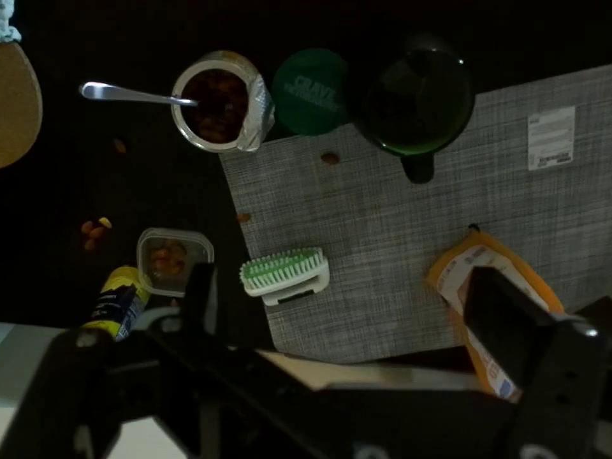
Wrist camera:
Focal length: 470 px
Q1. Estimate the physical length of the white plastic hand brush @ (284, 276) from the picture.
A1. 10.2 cm

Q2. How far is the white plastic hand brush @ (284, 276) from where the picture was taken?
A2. 54.8 cm

